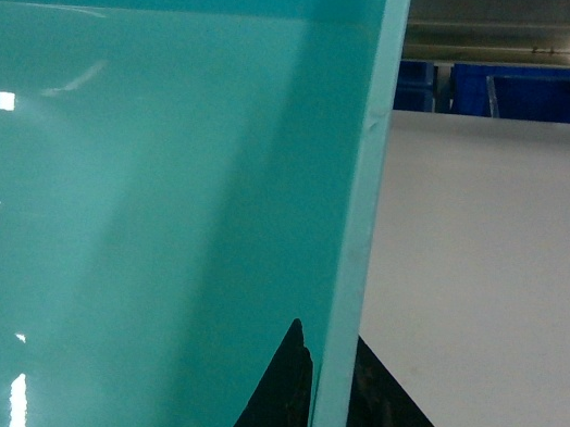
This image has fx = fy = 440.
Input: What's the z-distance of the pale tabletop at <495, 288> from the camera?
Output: about 33.3 cm
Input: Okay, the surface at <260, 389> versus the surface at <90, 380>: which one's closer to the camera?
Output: the surface at <260, 389>
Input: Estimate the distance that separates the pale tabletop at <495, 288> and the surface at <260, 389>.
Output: about 30.9 cm
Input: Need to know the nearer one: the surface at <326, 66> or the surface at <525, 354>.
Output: the surface at <326, 66>
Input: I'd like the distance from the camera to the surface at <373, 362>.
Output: about 7.9 cm
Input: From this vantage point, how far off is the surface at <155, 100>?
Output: about 18.7 cm
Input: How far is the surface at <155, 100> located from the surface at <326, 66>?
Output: about 7.4 cm
